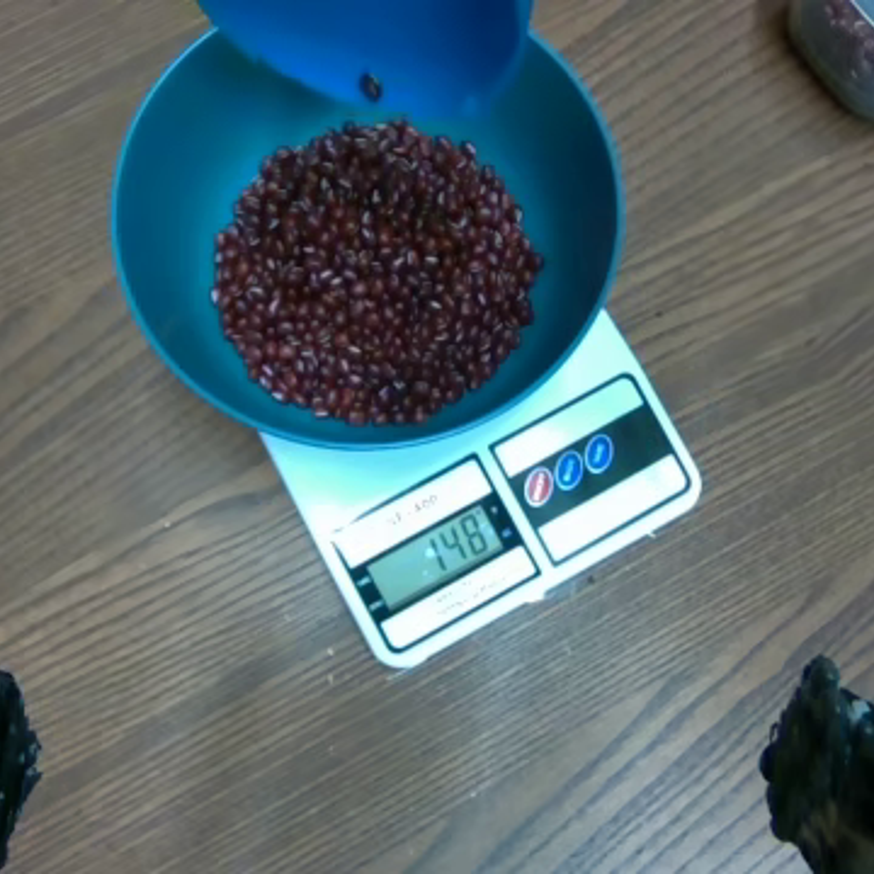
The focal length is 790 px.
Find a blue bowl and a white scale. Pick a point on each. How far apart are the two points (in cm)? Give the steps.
Blue bowl: at (226, 110), depth ≈ 29.5 cm
White scale: at (464, 520), depth ≈ 32.1 cm
Difference across the image ≈ 18.1 cm
Depth difference = 32.1 - 29.5 = 2.6 cm
Straight-line distance = √(difference across the image² + depth difference²) = √(18.1² + 2.6²) = 18.3 cm
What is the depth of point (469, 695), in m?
0.323
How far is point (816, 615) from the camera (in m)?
0.330
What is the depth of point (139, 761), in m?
0.317
